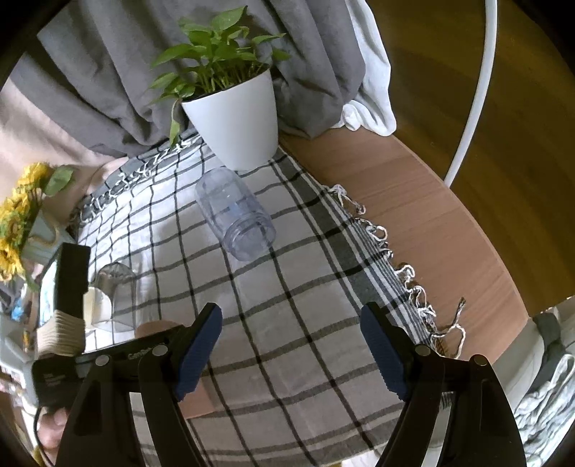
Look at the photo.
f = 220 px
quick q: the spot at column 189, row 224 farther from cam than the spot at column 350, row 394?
Yes.

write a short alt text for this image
A black gripper over a table with a checked cloth, a potted plant and a clear cup lying on its side.

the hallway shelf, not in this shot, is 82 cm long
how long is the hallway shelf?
The hallway shelf is 82 cm long.

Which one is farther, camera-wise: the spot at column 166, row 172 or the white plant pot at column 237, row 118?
The spot at column 166, row 172.

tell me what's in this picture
A wooden table partly covered by a fringed checked cloth holds a leafy plant in a white pot, a clear ribbed cup on its side and other items at the left, with yellow flowers nearby and black gripper fingers in the foreground.

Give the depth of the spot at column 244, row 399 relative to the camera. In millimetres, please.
185 millimetres.

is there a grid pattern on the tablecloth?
Yes, it has dark grid lines on a pale background.

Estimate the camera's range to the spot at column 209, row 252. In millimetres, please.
284 millimetres.

